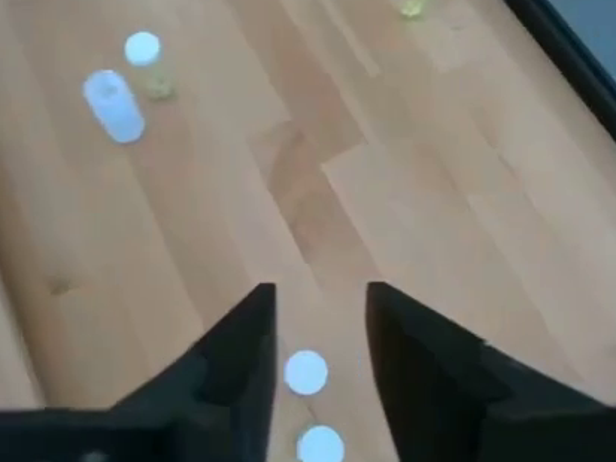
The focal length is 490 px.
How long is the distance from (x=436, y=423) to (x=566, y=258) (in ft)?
1.230

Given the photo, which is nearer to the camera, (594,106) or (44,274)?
(44,274)

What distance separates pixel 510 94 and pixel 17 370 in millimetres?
450

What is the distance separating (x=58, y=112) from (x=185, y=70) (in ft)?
0.386

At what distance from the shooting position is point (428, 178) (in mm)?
410

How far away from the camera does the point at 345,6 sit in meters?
0.457

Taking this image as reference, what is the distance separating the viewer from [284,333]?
366 mm

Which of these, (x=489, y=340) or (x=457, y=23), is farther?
(x=457, y=23)

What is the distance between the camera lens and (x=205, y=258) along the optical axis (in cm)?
37.9

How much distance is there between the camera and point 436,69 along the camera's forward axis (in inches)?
17.41

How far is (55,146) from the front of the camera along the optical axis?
1.308 ft

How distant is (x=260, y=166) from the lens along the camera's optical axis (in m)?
0.405

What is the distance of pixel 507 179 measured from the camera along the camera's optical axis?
0.414m

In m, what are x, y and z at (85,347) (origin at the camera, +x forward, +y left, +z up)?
(0.354, 0.168, -0.088)

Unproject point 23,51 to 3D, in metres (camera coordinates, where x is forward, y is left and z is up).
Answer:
(0.425, 0.265, 0.167)

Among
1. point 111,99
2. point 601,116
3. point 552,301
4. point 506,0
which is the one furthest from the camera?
point 506,0

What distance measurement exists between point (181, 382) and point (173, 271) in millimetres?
326

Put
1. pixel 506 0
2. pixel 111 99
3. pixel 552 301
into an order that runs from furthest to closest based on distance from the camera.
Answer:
pixel 506 0 → pixel 552 301 → pixel 111 99

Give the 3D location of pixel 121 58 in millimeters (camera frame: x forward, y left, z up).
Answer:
(428, 172, 158)

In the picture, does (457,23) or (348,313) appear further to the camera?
(457,23)

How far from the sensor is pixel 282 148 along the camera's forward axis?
1.347 ft

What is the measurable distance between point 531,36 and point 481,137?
4.86 inches

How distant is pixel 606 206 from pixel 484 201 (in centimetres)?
10.3
